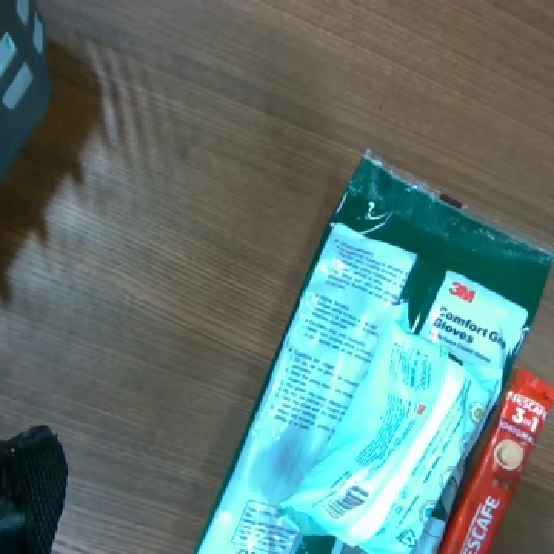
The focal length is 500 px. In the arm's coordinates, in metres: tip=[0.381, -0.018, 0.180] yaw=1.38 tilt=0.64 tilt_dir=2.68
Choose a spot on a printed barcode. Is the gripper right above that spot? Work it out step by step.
Printed barcode: pixel (354, 497)
Going straight down, the gripper lands at: (279, 390)
Offset right in the image ≈ 0.035 m
Offset up in the image ≈ -0.049 m
Image right, in the arm's axes = (cos(yaw), sin(yaw)) = (cos(1.38), sin(1.38)) = (0.190, 0.982)
Image up, in the arm's axes = (-sin(yaw), cos(yaw)) = (-0.982, 0.190)
Move = offset right × image right + offset up × image up = 0.035 × (0.190, 0.982) + (-0.049) × (-0.982, 0.190) = (0.055, 0.025) m
Goal = tip + move = (0.381, -0.018) + (0.055, 0.025) = (0.436, 0.007) m
Distance to move = √(0.055² + 0.025²) = 0.060 m
Lined up (within 0.02 m)? 0.060 ≥ 0.02, so no
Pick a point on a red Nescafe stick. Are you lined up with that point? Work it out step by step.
Red Nescafe stick: pixel (474, 523)
Going straight down, the gripper lands at: (279, 390)
Offset right in the image ≈ 0.112 m
Offset up in the image ≈ -0.076 m
Image right, in the arm's axes = (cos(yaw), sin(yaw)) = (cos(1.38), sin(1.38)) = (0.190, 0.982)
Image up, in the arm's axes = (-sin(yaw), cos(yaw)) = (-0.982, 0.190)
Move = offset right × image right + offset up × image up = 0.112 × (0.190, 0.982) + (-0.076) × (-0.982, 0.190) = (0.096, 0.096) m
Goal = tip + move = (0.381, -0.018) + (0.096, 0.096) = (0.477, 0.078) m
Distance to move = √(0.096² + 0.096²) = 0.136 m
Lined up (within 0.02 m)? 0.136 ≥ 0.02, so no
